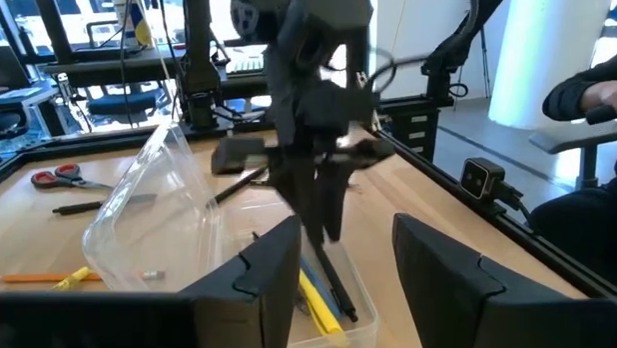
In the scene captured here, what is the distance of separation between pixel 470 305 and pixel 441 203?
16.55 inches

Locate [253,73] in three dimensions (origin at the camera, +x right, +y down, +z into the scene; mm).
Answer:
(-184, -334, 1081)

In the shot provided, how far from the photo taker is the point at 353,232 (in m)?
0.40

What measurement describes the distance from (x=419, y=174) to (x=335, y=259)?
251 millimetres

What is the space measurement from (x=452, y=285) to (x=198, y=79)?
0.69m

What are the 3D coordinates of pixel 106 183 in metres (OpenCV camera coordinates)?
(-0.358, 0.017, 0.570)

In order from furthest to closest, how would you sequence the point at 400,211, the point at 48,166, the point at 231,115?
the point at 231,115 > the point at 48,166 > the point at 400,211

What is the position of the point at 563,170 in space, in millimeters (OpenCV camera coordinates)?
(1902, -26, 2372)

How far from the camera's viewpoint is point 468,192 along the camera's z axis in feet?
1.45

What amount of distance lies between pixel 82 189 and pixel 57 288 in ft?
0.91

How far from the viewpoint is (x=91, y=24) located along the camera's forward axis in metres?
2.83

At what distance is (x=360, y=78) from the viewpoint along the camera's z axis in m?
0.79

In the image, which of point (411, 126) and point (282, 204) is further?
point (411, 126)

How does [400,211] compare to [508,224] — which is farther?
[400,211]

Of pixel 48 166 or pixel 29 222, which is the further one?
pixel 48 166

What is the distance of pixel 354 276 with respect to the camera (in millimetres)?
333

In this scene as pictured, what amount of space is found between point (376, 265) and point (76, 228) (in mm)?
408

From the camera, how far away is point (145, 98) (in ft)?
9.22

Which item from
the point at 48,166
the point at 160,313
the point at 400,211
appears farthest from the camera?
the point at 48,166

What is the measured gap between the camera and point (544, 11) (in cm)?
276.7

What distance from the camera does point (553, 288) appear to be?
0.30 meters

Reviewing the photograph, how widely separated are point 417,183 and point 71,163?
2.239 ft

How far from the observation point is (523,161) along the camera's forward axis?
255.4 cm
